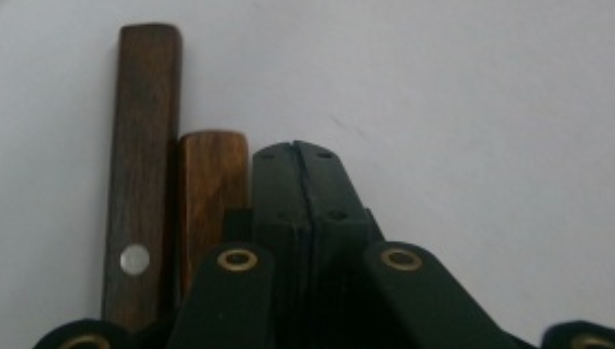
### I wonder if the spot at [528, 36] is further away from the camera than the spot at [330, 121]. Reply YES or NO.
YES

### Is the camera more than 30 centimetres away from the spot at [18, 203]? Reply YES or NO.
NO

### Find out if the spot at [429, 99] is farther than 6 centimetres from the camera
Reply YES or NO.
YES

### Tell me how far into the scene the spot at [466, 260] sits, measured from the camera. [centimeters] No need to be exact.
Around 12 centimetres

